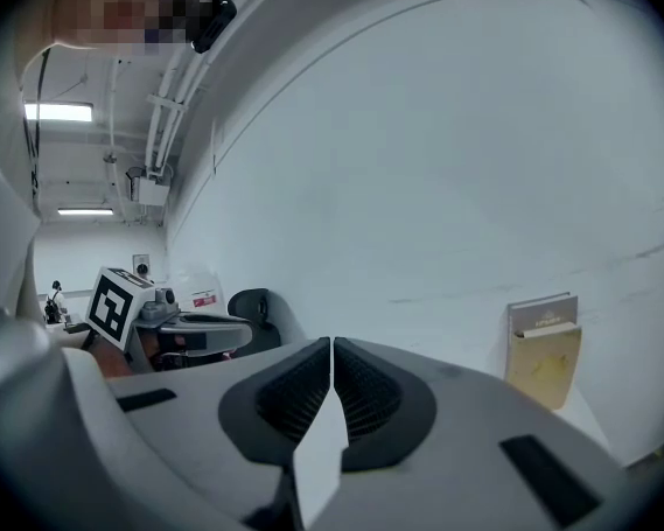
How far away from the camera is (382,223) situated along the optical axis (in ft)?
1.601

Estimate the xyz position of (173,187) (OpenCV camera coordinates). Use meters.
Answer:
(-2.858, -1.368, 2.354)

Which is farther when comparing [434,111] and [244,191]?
[244,191]

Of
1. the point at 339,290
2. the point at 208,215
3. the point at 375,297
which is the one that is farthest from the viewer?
the point at 208,215

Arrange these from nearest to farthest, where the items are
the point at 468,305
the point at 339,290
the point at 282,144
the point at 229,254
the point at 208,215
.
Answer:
the point at 468,305 < the point at 339,290 < the point at 282,144 < the point at 229,254 < the point at 208,215

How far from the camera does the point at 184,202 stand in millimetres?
1827

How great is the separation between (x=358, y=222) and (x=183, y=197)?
2592 millimetres

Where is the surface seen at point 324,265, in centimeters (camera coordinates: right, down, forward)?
(-2.5, 0.0, 62.2)

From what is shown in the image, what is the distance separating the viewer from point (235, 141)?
37.95 inches

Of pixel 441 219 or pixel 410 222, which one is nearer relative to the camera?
pixel 441 219

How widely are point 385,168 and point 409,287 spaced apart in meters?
0.347

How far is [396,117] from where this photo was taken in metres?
0.414

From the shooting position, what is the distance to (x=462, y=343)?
383mm

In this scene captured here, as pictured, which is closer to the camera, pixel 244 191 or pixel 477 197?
pixel 477 197

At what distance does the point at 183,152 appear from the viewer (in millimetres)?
1916

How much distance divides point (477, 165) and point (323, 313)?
2.164 feet

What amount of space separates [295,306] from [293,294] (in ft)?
0.168

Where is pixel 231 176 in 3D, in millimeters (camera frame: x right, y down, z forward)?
(-669, -584, 999)

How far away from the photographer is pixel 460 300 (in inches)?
15.11

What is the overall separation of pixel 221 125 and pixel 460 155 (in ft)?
5.857

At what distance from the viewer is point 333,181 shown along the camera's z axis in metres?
0.568

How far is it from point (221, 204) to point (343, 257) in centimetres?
108.2

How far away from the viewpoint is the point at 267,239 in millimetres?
808
